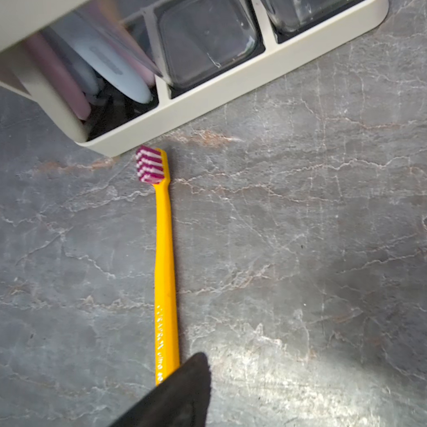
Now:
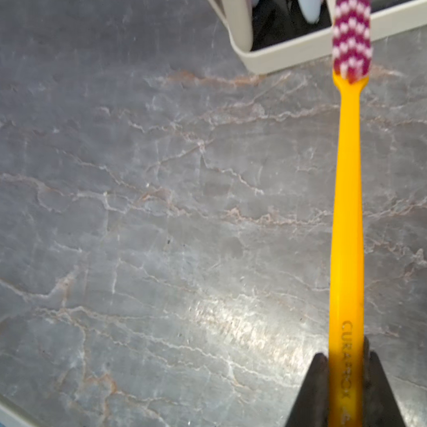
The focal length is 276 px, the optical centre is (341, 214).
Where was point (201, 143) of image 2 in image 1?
[62, 231]
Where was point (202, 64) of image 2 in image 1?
[65, 152]
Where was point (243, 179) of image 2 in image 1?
[97, 264]
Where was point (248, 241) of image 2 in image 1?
[101, 329]
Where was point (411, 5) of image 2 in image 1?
[230, 74]
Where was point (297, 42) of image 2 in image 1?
[126, 127]
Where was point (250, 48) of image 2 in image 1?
[85, 139]
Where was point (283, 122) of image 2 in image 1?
[133, 202]
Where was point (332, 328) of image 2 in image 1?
moved
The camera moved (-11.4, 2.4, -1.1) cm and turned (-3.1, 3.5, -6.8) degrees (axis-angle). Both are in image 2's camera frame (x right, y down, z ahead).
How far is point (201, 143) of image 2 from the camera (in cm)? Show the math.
In image 1: (62, 231)
Lens distortion: small, but non-square pixels can throw off triangulation
Estimated depth ≈ 19.9 cm
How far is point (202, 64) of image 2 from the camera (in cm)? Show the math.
In image 1: (65, 152)
Lens distortion: small, but non-square pixels can throw off triangulation
Estimated depth ≈ 20.7 cm
